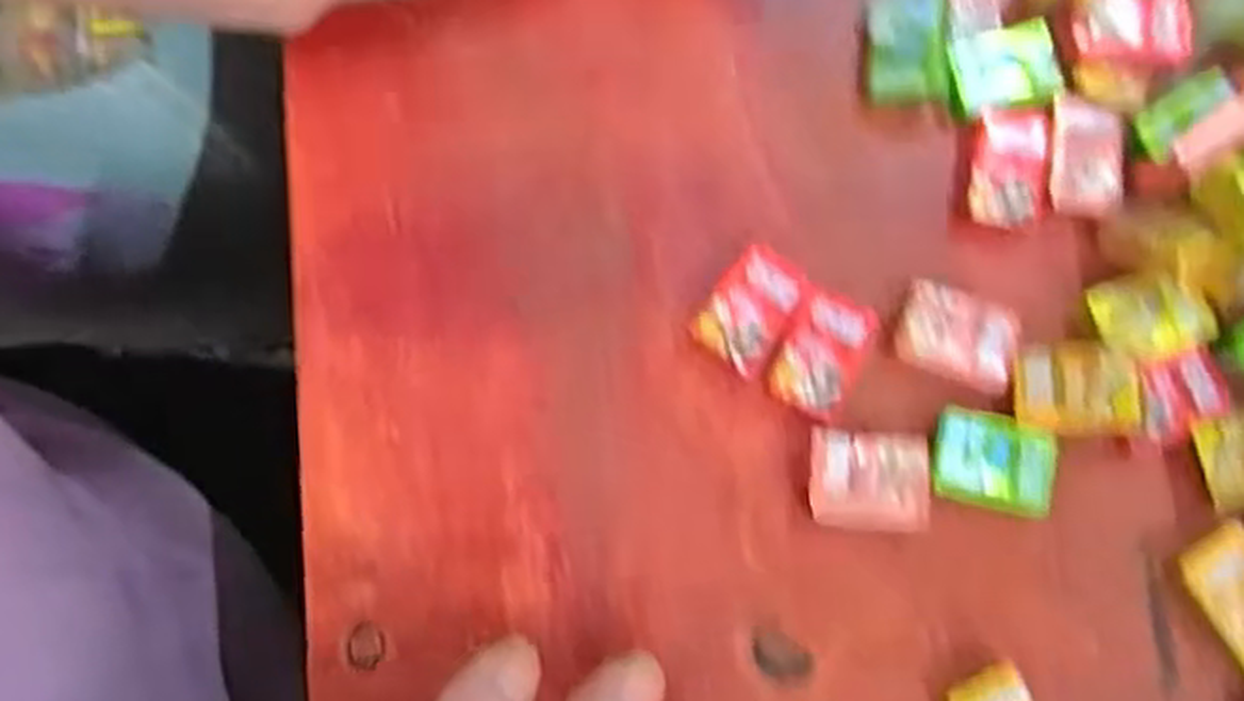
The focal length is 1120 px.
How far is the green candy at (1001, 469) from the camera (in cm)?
23.9
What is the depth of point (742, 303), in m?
0.243
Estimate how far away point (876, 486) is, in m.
0.237
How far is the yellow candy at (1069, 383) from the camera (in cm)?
23.8
